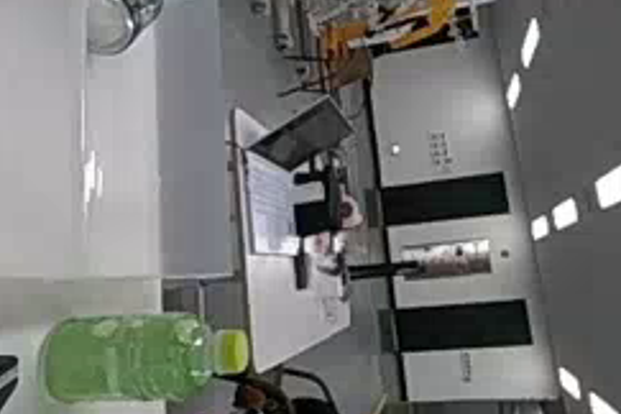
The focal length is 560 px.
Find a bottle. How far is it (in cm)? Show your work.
Location: (134, 356)
Edge pixels: (41, 360), (248, 355)
Apparent size = √((248 - 41)² + (360 - 355)²) = 207 px
Real size ≈ 15.5 cm
Depth = focal length · real size / apparent size = 560 · 15.5 / 207 = 41.9 cm
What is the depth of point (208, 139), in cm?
61.2
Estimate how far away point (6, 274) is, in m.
0.358
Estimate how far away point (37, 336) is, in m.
0.414
